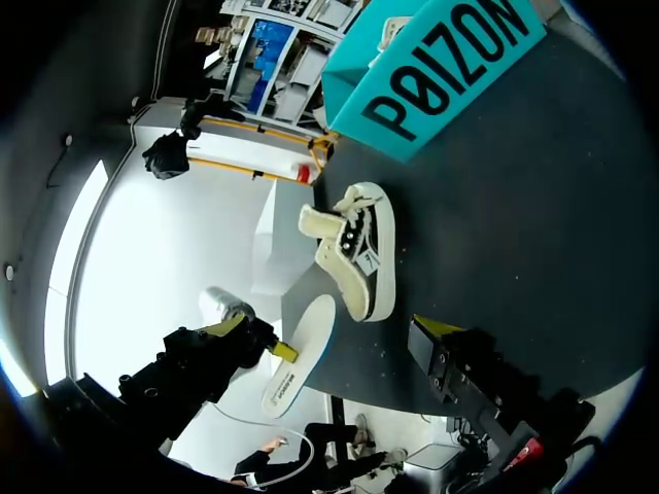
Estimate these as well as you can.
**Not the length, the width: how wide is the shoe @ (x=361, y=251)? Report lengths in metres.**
Something like 0.131 m.

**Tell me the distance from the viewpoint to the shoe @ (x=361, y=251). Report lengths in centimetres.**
I'd say 33.9 cm.

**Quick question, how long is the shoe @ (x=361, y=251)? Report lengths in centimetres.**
around 21.0 cm

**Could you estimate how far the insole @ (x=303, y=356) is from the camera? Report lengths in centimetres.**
Its depth is about 31.7 cm.

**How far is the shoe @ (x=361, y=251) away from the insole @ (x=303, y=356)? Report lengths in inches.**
About 7.7 in, straight-line.

